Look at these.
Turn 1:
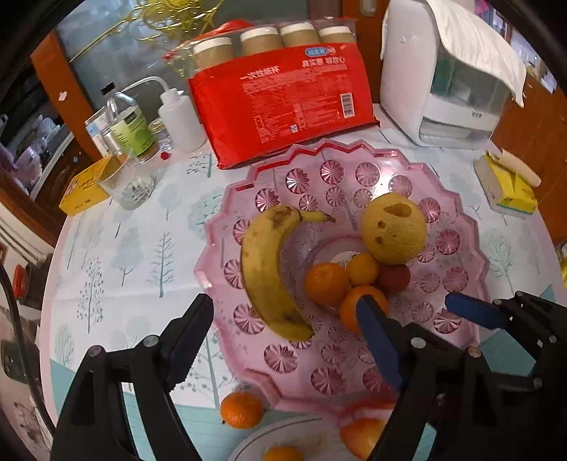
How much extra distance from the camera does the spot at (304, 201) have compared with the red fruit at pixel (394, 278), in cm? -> 5.9
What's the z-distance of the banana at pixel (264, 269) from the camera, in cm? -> 17.3
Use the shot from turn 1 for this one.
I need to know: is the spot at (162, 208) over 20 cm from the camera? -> Yes
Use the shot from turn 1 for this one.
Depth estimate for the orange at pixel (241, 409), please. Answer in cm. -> 14.3
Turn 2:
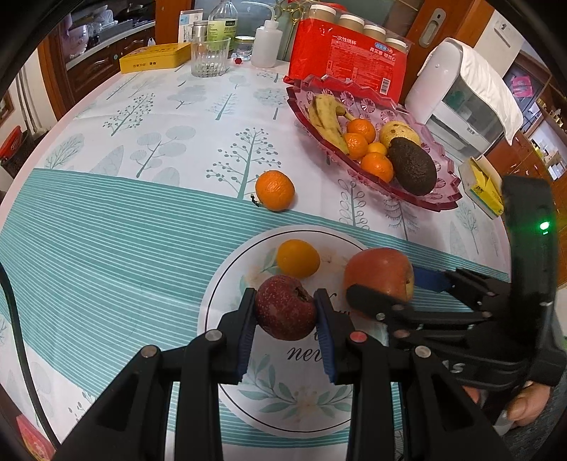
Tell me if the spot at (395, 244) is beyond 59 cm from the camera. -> No
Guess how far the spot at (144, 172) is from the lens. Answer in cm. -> 20.9
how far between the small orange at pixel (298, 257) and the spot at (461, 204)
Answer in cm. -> 39.9
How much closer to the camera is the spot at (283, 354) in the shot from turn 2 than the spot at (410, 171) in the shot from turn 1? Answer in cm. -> 5.1
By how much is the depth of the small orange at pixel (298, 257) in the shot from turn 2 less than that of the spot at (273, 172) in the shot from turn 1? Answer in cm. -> 5.5
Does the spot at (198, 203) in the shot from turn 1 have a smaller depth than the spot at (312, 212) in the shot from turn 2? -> No
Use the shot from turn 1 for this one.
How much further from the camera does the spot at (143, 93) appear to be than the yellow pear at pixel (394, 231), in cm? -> 11.5
